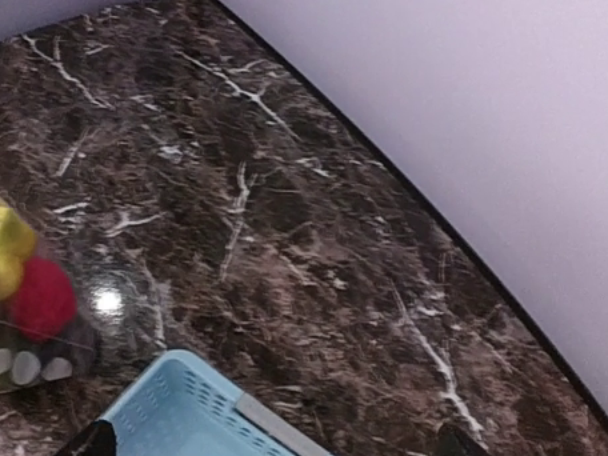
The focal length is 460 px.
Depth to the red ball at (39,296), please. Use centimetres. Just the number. 31
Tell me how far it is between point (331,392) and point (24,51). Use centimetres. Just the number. 69
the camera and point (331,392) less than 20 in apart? Yep
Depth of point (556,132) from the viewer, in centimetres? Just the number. 43
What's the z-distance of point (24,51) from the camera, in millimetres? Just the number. 612
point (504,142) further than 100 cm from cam Nope
